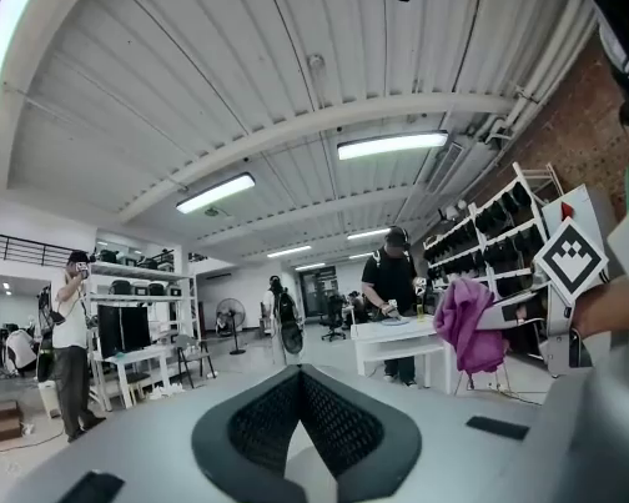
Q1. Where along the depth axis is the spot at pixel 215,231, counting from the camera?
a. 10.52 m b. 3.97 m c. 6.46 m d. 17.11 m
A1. b

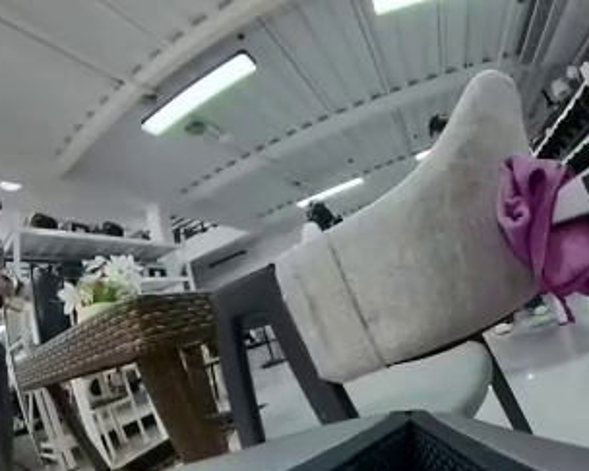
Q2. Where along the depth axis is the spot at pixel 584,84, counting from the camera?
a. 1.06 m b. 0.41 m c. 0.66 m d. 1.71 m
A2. d

